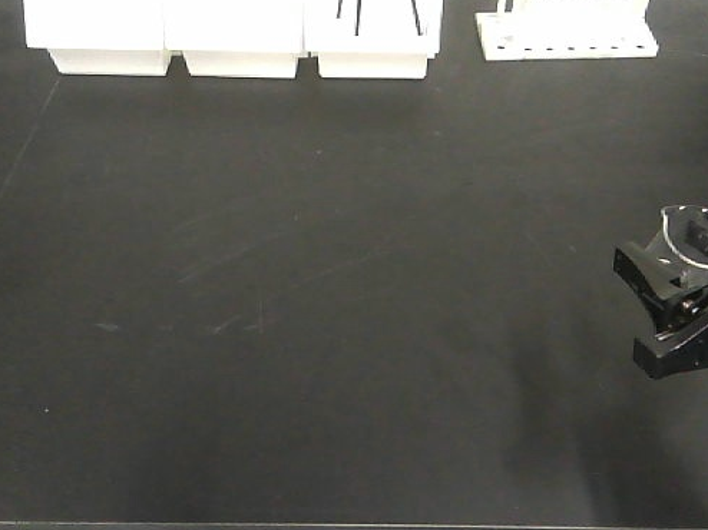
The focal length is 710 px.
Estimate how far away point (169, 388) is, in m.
0.589
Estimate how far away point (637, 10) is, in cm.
86.5
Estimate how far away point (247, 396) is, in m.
0.583
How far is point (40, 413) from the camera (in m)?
0.573
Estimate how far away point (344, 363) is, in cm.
60.6
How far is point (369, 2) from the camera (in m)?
0.968
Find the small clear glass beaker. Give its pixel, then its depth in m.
(701, 242), 0.480 m
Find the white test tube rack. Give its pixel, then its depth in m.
(525, 25), 0.892 m
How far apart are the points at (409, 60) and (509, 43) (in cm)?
14.6
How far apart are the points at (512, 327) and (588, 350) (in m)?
0.068
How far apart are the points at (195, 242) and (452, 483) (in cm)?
33.8
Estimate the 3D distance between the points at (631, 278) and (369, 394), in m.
0.235
